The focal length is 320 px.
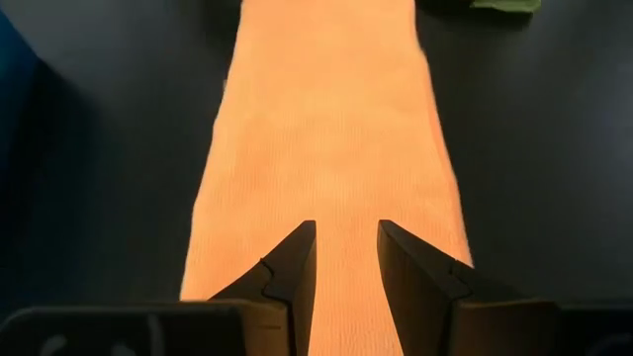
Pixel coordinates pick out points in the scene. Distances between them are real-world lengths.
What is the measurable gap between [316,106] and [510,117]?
0.134 m

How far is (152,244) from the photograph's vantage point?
196mm

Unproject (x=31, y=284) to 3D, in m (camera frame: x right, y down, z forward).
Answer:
(-0.174, 0.062, 0.191)

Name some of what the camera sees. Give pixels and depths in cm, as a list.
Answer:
- orange towel (326,148): 21.5 cm

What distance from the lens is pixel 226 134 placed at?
0.748 ft

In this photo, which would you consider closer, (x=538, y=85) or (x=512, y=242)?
(x=512, y=242)

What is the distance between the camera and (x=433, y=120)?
0.219m

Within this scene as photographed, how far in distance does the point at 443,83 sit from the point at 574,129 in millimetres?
88

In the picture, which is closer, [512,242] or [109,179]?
[512,242]

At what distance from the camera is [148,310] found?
0.035 metres

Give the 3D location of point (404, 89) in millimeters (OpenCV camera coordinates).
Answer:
(62, -67, 234)

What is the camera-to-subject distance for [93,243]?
20.0 cm

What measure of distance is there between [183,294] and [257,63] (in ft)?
0.589

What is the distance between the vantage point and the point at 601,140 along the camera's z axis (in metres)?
0.200

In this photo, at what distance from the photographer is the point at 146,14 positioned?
308mm

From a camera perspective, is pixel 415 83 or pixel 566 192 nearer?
pixel 566 192

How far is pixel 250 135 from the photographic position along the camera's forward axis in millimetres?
225

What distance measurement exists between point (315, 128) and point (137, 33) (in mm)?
207
